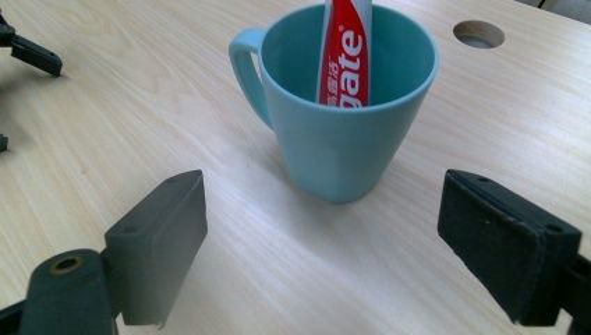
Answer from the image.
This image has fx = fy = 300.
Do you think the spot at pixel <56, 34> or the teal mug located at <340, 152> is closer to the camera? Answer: Should be the teal mug located at <340, 152>.
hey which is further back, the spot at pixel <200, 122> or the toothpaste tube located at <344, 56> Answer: Farther: the spot at pixel <200, 122>
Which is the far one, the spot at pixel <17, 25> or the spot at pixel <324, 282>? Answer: The more distant is the spot at pixel <17, 25>.
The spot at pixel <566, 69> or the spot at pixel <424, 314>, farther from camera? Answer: My answer is the spot at pixel <566, 69>.
